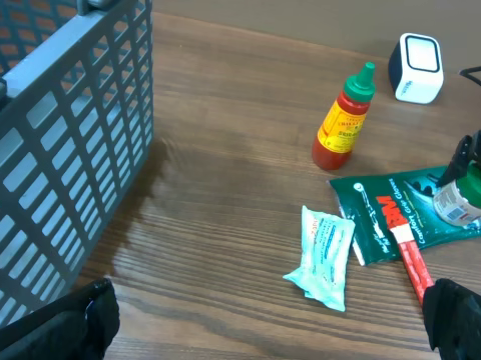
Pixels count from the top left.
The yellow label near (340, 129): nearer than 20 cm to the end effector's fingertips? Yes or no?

no

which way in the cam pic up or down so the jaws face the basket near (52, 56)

up

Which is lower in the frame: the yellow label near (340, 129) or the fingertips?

the fingertips

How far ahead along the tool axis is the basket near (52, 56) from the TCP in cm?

12.9 cm

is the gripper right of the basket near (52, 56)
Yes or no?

yes

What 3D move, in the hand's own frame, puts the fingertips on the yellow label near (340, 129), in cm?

9.1 cm right; 6.6 cm down; 37.7 cm forward

